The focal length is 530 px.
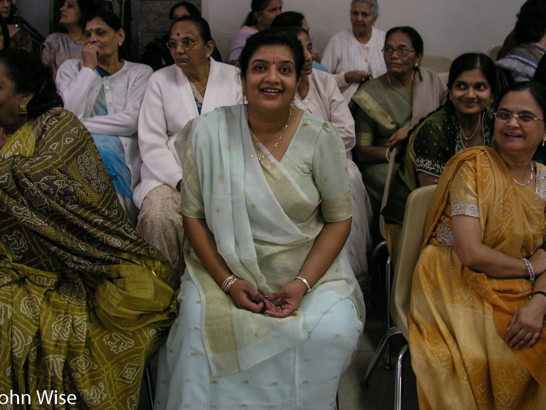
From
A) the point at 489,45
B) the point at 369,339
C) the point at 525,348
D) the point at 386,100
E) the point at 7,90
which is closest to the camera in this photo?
the point at 525,348

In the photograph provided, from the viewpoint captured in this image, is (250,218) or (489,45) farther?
(489,45)

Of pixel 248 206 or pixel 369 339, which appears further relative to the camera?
pixel 369 339

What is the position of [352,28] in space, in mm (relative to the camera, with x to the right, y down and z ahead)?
(594, -1321, 3983)

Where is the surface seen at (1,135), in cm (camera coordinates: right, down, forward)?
(-111, -29, 217)

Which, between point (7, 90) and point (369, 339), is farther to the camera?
point (369, 339)

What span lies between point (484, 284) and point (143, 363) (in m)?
1.18

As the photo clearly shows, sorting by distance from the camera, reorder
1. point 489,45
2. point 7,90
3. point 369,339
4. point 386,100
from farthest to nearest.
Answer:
point 489,45 → point 386,100 → point 369,339 → point 7,90

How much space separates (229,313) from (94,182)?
73cm

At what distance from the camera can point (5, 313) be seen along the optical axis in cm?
177

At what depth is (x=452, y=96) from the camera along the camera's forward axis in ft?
7.82

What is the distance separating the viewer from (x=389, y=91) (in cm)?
312

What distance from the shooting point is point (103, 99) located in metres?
2.98

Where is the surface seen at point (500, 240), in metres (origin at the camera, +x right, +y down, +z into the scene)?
(0.78, 0.12, 1.82)

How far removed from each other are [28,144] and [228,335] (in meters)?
1.03

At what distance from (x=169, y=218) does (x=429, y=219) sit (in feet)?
3.74

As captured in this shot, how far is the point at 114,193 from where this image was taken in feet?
6.90

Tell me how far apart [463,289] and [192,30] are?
6.15 ft

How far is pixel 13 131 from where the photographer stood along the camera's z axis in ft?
6.97

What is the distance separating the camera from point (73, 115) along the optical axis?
81.0 inches

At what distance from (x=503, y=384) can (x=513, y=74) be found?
2.45m

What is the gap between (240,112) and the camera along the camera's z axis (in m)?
1.95

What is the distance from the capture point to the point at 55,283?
1871 millimetres
